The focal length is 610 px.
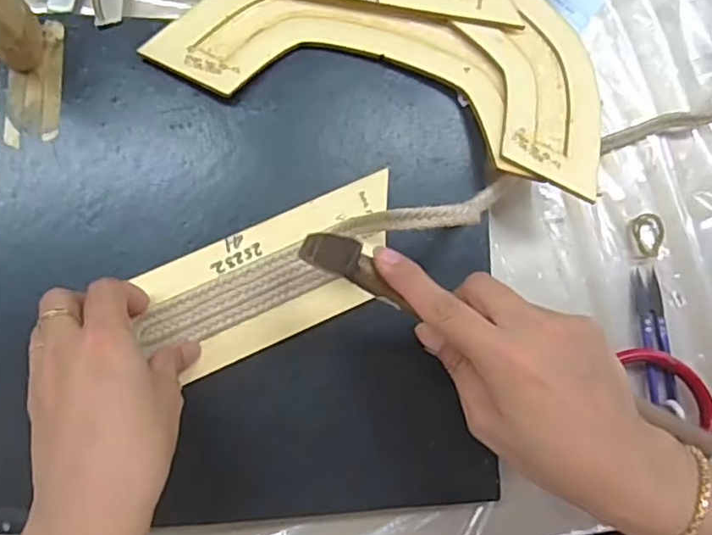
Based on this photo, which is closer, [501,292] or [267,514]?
[501,292]

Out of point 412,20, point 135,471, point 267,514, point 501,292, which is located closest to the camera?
point 135,471

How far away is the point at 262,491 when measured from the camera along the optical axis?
1.171 ft

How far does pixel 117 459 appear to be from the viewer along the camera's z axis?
25.6 centimetres

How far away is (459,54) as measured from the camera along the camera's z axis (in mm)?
392

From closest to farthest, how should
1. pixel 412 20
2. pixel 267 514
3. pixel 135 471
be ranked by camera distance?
1. pixel 135 471
2. pixel 267 514
3. pixel 412 20

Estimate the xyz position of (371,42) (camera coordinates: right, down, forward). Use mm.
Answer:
(9, -143, 388)

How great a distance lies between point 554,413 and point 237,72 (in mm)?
262

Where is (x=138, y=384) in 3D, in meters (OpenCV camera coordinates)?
(-0.099, 0.053, 0.272)

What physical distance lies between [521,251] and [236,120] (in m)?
0.21

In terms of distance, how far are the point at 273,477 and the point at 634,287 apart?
10.63 inches

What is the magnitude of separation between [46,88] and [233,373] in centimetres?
20.7

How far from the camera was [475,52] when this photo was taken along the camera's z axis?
39.2 centimetres

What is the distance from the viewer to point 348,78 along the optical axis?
0.39 metres

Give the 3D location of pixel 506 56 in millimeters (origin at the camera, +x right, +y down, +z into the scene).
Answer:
(95, -134, 392)

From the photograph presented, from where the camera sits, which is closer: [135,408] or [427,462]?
[135,408]

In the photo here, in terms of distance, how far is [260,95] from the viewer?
38.0 cm

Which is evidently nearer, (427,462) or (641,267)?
(427,462)

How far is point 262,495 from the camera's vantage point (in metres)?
0.36

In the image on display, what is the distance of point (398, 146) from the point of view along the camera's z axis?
0.39 metres

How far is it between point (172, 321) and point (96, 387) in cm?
9.3

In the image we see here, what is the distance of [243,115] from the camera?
378mm

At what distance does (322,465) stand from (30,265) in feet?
0.69
